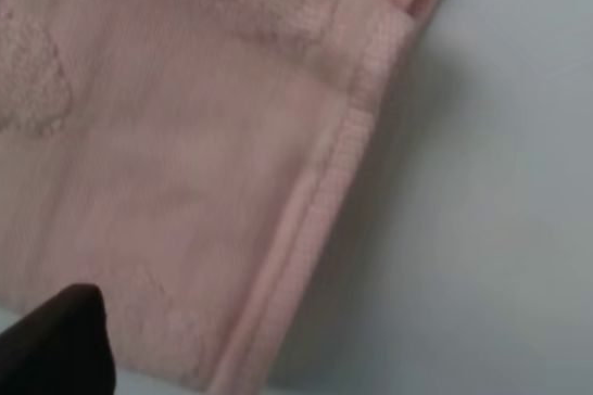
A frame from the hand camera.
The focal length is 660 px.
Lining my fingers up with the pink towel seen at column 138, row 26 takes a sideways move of 5 cm left.
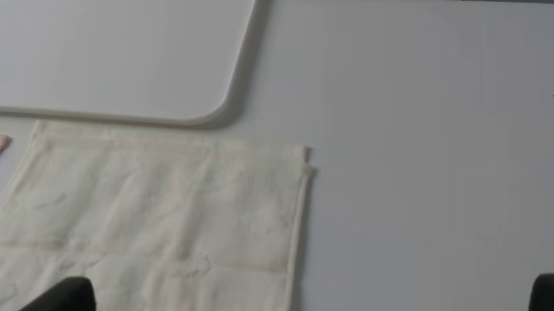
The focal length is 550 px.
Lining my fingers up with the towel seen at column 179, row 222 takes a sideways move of 8 cm left.
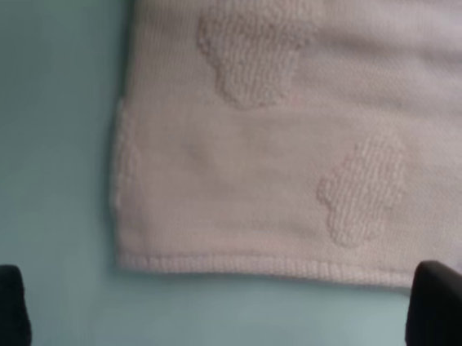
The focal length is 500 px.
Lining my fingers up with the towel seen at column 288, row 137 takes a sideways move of 3 cm right.
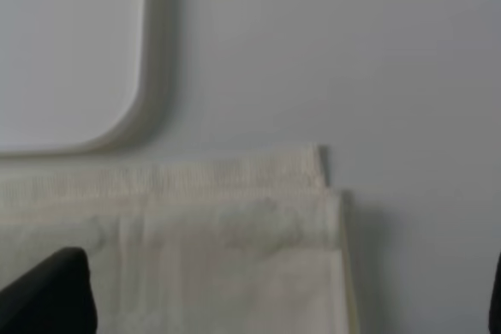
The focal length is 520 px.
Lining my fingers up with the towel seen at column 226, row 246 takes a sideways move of 2 cm left.
